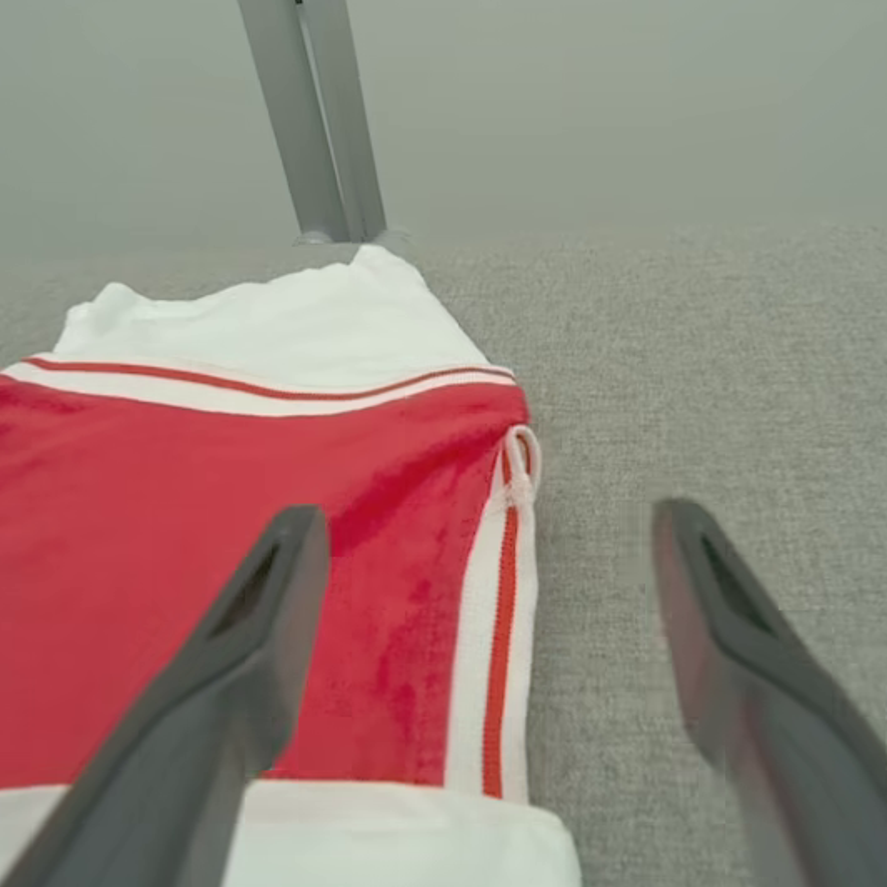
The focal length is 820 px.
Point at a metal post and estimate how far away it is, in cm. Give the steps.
Pixel: (300, 49)
Edge pixels: (253, 58), (353, 38)
Size in pixels = √((353 - 253)² + (58 - 38)²) = 102 px
Physical size ≈ 7.6 cm
Depth = focal length · physical size / size in pixels = 820 · 7.6 / 102 = 61.1 cm
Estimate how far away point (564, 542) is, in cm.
19.7
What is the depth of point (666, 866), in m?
0.14
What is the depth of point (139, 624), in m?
0.19
